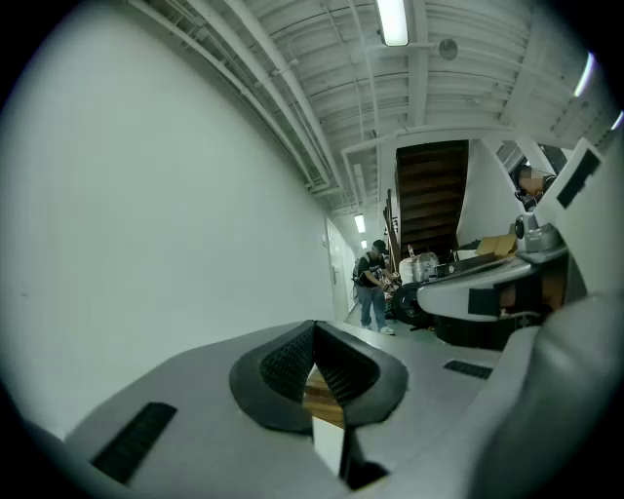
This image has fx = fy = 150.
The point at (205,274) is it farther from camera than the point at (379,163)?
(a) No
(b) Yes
a
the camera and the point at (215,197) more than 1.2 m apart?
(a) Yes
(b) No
b
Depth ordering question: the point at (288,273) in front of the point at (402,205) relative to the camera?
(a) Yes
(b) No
a
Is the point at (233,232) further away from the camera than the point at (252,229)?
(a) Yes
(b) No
b
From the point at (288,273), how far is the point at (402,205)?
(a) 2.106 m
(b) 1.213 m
a
